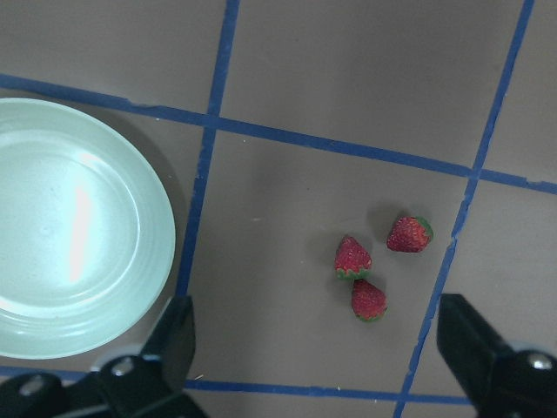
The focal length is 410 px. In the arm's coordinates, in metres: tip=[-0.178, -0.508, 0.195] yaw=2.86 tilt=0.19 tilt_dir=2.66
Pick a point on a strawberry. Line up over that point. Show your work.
Strawberry: pixel (411, 235)
Where the gripper would land: (262, 201)
Gap right in the image ≈ 0.122 m
Gap up in the image ≈ -0.030 m
Image right, in the arm's axes = (cos(yaw), sin(yaw)) = (cos(2.86), sin(2.86)) = (-0.961, 0.278)
Image up, in the arm's axes = (-sin(yaw), cos(yaw)) = (-0.278, -0.961)
Move = gap right × image right + gap up × image up = 0.122 × (-0.961, 0.278) + (-0.030) × (-0.278, -0.961) = (-0.109, 0.063) m
Goal = tip + move = (-0.178, -0.508) + (-0.109, 0.063) = (-0.287, -0.445) m
Distance to move = √((-0.109)² + 0.063²) = 0.126 m
Lined up to begin with (within 0.02 m)? 0.126 ≥ 0.02, so no
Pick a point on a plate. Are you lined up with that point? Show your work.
Plate: pixel (88, 234)
Where the gripper would land: (262, 201)
Gap right in the image ≈ -0.136 m
Gap up in the image ≈ -0.019 m
Image right, in the arm's axes = (cos(yaw), sin(yaw)) = (cos(2.86), sin(2.86)) = (-0.961, 0.278)
Image up, in the arm's axes = (-sin(yaw), cos(yaw)) = (-0.278, -0.961)
Move = gap right × image right + gap up × image up = -0.136 × (-0.961, 0.278) + (-0.019) × (-0.278, -0.961) = (0.136, -0.020) m
Goal = tip + move = (-0.178, -0.508) + (0.136, -0.020) = (-0.042, -0.528) m
Distance to move = √(0.136² + (-0.020)²) = 0.137 m
Lined up (within 0.02 m)? 0.137 ≥ 0.02, so no
